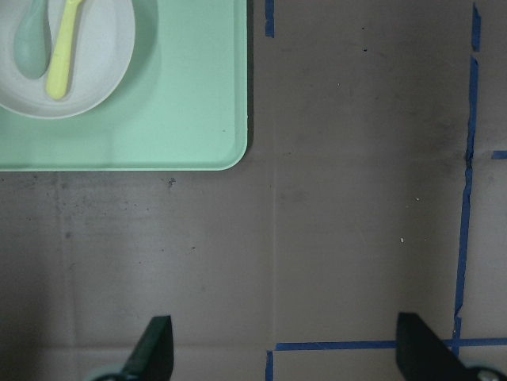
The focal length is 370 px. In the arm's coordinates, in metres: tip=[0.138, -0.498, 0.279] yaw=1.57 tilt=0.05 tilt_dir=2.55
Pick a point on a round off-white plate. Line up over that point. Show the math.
Round off-white plate: at (106, 24)
Going straight down, the gripper lands at: (261, 225)
Offset right in the picture ≈ -0.165 m
Offset up in the picture ≈ 0.230 m
Picture right, in the arm's axes = (cos(yaw), sin(yaw)) = (cos(1.57), sin(1.57)) = (0.001, 1.000)
Picture up, in the arm's axes = (-sin(yaw), cos(yaw)) = (-1.000, 0.001)
Move = offset right × picture right + offset up × picture up = -0.165 × (0.001, 1.000) + 0.230 × (-1.000, 0.001) = (-0.230, -0.165) m
New position = tip + move = (0.138, -0.498) + (-0.230, -0.165) = (-0.092, -0.663) m
Length of the move = √((-0.230)² + (-0.165)²) = 0.283 m
Lined up already (within 0.02 m)? 0.283 ≥ 0.02, so no
